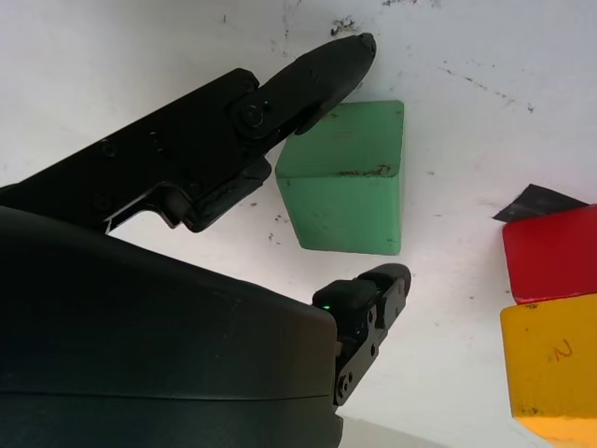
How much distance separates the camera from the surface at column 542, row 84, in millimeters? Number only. 143
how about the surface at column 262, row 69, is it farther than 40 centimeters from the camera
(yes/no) no
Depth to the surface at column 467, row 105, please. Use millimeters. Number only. 157
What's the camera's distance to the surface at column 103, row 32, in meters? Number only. 0.169
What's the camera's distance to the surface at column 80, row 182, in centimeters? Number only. 6.9
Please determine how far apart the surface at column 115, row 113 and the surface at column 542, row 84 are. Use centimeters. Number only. 21.0
